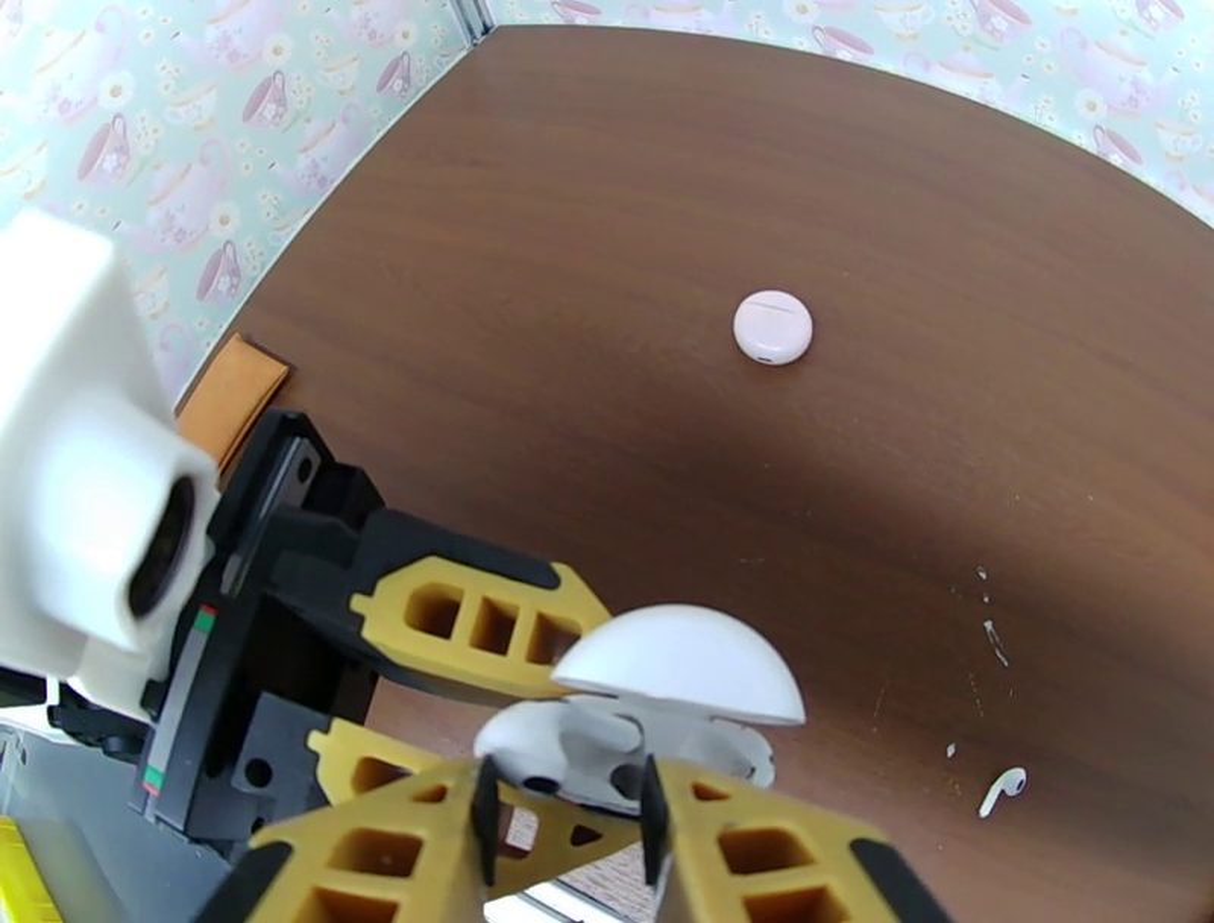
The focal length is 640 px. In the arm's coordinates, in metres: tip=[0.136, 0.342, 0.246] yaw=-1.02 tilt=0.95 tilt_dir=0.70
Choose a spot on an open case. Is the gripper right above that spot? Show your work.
Open case: pixel (679, 680)
Going straight down, the gripper lands at: (609, 780)
Offset right in the picture ≈ 0.013 m
Offset up in the picture ≈ 0.017 m
Picture right, in the arm's axes = (cos(yaw), sin(yaw)) = (cos(-1.02), sin(-1.02)) = (0.523, -0.852)
Picture up, in the arm's axes = (-sin(yaw), cos(yaw)) = (0.852, 0.523)
Move = offset right × picture right + offset up × picture up = 0.013 × (0.523, -0.852) + 0.017 × (0.852, 0.523) = (0.021, -0.002) m
Target = tip + move = (0.136, 0.342) + (0.021, -0.002) = (0.157, 0.340) m
Distance to move = √(0.021² + (-0.002)²) = 0.021 m
Lined up (within 0.02 m)? 0.021 ≥ 0.02, so no
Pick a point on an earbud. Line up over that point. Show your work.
Earbud: pixel (565, 753)
Going straight down, the gripper lands at: (609, 780)
Offset right in the picture ≈ -0.007 m
Offset up in the picture ≈ 0.006 m
Picture right, in the arm's axes = (cos(yaw), sin(yaw)) = (cos(-1.02), sin(-1.02)) = (0.523, -0.852)
Picture up, in the arm's axes = (-sin(yaw), cos(yaw)) = (0.852, 0.523)
Move = offset right × picture right + offset up × picture up = -0.007 × (0.523, -0.852) + 0.006 × (0.852, 0.523) = (0.001, 0.009) m
Target = tip + move = (0.136, 0.342) + (0.001, 0.009) = (0.137, 0.351) m
Distance to move = √(0.001² + 0.009²) = 0.009 m
Lined up to begin with (within 0.02 m)? 0.009 < 0.02, so yes
